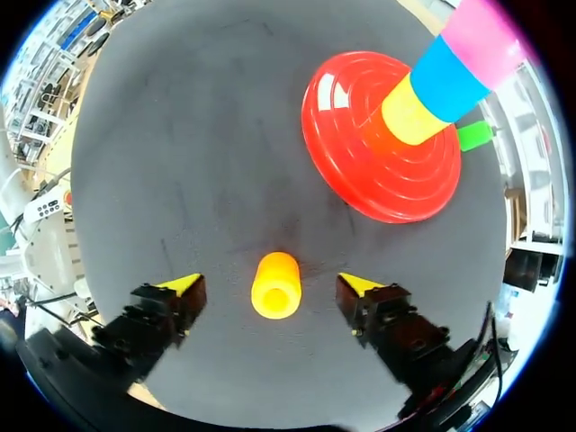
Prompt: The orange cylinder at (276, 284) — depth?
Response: 95 mm

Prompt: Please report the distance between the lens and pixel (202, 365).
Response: 157 mm

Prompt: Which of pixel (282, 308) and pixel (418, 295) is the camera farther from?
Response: Pixel (418, 295)

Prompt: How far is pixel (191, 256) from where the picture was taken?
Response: 153 mm

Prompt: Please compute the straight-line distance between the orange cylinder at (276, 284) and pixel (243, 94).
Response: 158 mm

